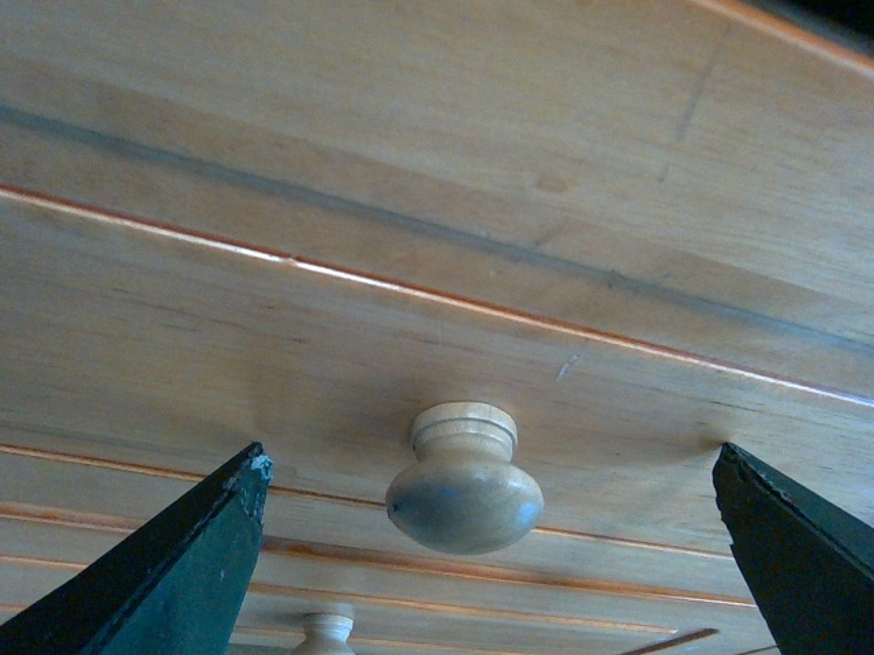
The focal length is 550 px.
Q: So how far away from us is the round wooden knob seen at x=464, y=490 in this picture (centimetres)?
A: Somewhere near 8.0 cm.
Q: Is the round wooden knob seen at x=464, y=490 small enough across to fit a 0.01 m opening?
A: No.
